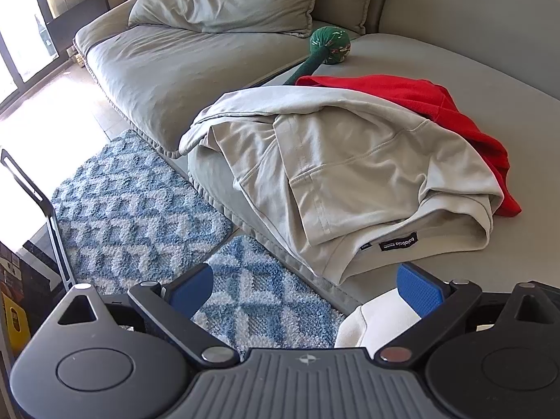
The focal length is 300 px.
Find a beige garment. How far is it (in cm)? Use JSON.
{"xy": [342, 174], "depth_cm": 30.0}
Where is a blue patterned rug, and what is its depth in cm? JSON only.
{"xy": [131, 222], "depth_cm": 80.7}
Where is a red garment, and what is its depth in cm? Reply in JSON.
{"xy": [422, 96], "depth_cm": 32.8}
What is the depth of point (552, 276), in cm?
23.3
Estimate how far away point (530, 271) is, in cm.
23.9
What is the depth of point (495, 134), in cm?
41.1
